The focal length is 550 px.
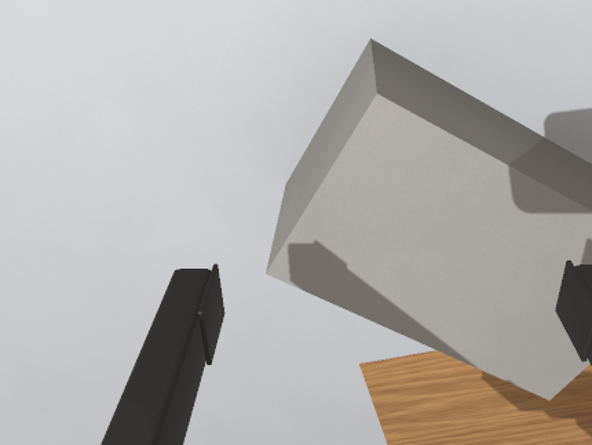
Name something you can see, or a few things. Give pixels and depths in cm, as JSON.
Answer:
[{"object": "block", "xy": [457, 223], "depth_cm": 13.7}]

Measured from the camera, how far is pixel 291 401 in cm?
25.5

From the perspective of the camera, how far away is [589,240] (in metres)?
0.136

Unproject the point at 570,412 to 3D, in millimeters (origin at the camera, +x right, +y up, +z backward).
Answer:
(123, -85, -244)

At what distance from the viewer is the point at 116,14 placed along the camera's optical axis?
167 millimetres

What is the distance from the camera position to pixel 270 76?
17.3 cm

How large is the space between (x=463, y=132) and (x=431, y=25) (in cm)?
4.8

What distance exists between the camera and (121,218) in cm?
20.8

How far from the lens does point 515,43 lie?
16.0cm

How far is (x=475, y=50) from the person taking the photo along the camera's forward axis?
0.533 feet

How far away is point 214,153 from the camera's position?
0.624 feet

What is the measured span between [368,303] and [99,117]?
0.109 metres

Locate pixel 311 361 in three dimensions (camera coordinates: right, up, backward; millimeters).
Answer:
(7, -60, -240)
